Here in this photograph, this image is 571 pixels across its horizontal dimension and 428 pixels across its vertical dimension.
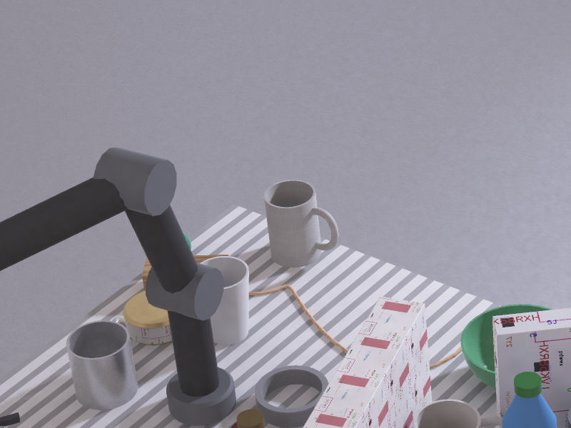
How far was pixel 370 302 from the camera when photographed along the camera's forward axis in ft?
8.845

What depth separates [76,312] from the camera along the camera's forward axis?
3.957m

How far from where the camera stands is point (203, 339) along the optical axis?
247.0 centimetres

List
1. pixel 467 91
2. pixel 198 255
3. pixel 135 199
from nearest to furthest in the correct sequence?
pixel 135 199 → pixel 198 255 → pixel 467 91

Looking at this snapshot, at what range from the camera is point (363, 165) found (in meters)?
4.291

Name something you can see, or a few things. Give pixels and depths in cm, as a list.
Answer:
- cup [233,300]: 260.4 cm
- mug [296,223]: 273.9 cm

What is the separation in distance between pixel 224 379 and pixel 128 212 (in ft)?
1.040

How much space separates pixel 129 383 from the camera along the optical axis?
2.564 metres

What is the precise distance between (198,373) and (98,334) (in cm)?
17.0

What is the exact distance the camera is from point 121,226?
4.189 metres

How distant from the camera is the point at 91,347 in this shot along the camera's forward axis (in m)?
2.600

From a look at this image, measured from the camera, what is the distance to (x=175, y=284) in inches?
94.75

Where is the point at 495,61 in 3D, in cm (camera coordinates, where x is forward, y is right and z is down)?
(459.4, 47.1, -34.1)

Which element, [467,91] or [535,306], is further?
[467,91]

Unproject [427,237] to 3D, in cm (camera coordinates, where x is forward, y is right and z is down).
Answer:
(405.1, 28.1, 4.7)

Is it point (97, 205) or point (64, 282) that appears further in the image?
point (64, 282)

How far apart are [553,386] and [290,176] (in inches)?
77.22

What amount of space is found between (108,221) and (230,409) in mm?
1723
